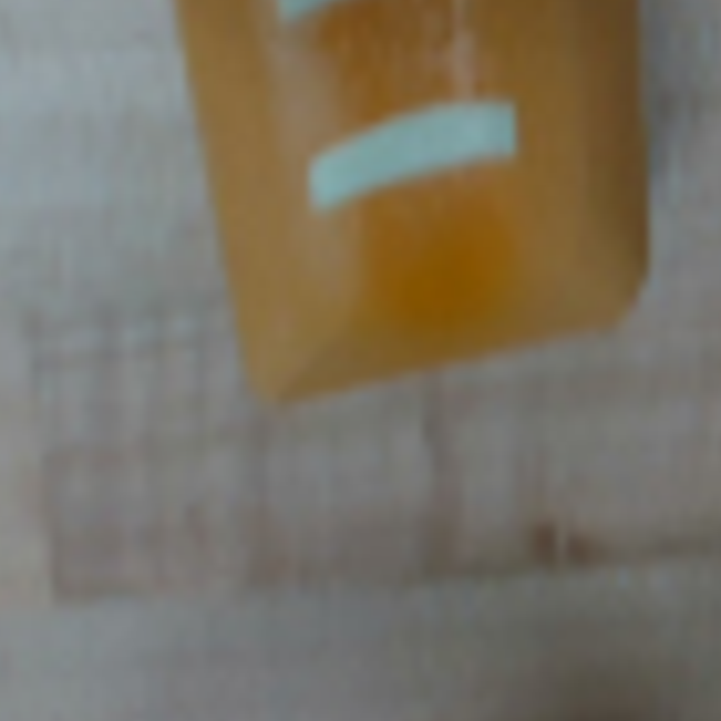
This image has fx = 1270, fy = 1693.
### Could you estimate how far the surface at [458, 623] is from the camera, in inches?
7 inches.

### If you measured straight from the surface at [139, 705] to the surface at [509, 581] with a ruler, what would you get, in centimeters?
5 centimeters.

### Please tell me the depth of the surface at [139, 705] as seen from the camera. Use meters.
0.18 meters.

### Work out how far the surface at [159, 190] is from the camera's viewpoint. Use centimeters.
15 centimeters.

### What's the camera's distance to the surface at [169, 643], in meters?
0.18 meters.

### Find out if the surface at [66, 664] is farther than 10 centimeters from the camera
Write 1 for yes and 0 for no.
1

